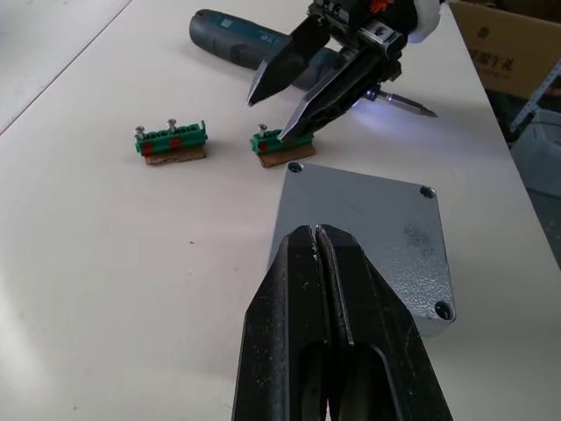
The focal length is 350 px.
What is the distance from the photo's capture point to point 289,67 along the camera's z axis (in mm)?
243

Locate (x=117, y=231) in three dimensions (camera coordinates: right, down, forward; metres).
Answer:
(-0.098, 0.013, 0.205)

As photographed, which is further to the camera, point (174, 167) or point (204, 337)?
point (174, 167)

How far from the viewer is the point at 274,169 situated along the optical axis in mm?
247

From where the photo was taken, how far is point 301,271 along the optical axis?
7.0cm

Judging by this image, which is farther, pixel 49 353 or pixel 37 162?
pixel 37 162

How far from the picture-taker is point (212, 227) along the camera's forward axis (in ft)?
0.70

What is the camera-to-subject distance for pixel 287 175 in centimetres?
16.1

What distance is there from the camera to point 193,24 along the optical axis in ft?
1.03

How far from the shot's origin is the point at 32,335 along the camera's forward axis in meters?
0.17

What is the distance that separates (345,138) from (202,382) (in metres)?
0.20

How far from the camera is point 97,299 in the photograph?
178mm

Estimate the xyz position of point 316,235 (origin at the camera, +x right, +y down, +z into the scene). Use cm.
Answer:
(0.9, 0.7, 9.1)

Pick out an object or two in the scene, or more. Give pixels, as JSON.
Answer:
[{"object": "cardboard box", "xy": [514, 45]}]

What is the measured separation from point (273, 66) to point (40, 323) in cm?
20.4

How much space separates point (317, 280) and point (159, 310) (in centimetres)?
13.5

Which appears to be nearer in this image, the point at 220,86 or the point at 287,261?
the point at 287,261

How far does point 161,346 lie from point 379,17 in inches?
8.78
